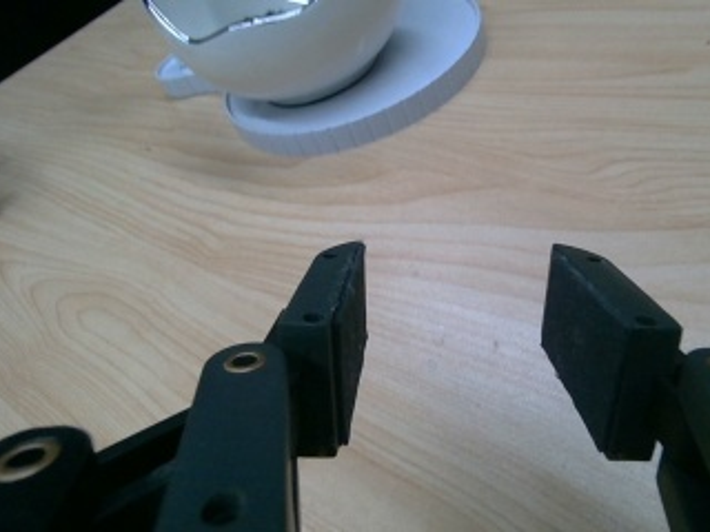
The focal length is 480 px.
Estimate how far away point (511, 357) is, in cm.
15.9
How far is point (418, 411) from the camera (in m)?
0.156
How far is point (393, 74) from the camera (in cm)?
26.5
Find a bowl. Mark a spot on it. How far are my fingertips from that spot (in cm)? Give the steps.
Where the fingertips would meet: pixel (454, 293), depth ≈ 11.2 cm
Bowl: pixel (280, 43), depth ≈ 22.0 cm
Ahead = object depth - fingertip depth = 22.0 - 11.2 = 10.8 cm
Right of the fingertips ≈ -7.1 cm
Down from the fingertips ≈ -10.8 cm
Distance = sqrt(ahead^2 + right^2 + down^2) = sqrt(10.8^2 + (-7.1)^2 + (-10.8)^2) = 16.8 cm
